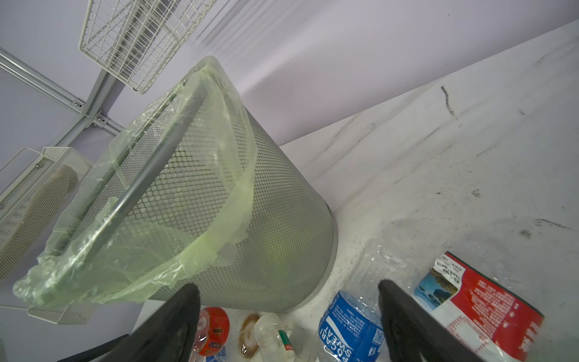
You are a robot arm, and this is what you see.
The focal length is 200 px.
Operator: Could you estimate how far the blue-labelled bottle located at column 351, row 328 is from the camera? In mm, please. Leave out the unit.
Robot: 210
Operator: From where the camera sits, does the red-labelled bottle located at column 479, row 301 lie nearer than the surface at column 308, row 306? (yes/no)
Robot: yes
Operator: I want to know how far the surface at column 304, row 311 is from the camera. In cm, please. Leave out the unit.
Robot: 31.1
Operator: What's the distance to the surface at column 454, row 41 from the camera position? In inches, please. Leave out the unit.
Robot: 13.4
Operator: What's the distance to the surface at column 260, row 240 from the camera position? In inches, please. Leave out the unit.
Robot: 8.1
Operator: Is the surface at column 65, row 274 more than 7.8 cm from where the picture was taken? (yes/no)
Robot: yes
